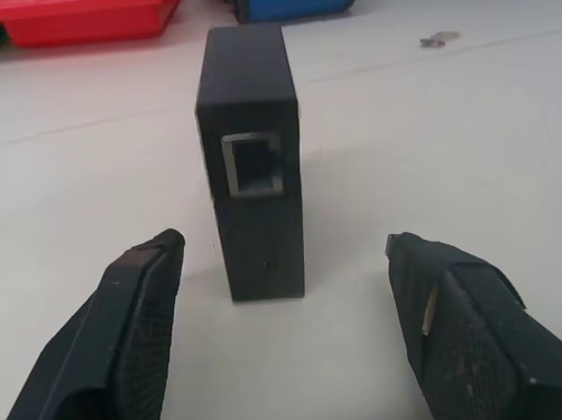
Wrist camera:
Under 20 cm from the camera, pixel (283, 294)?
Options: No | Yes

Yes

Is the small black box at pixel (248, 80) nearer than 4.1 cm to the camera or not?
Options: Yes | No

No

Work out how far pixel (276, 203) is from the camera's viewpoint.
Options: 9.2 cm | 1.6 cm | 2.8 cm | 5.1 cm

9.2 cm

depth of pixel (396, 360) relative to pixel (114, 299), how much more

3.0 cm

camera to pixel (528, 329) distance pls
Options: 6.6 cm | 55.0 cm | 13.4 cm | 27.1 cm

6.6 cm

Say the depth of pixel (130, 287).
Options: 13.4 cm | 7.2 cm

7.2 cm

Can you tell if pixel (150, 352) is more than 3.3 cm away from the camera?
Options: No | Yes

Yes

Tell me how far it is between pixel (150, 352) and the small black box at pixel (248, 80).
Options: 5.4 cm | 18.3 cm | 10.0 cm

5.4 cm

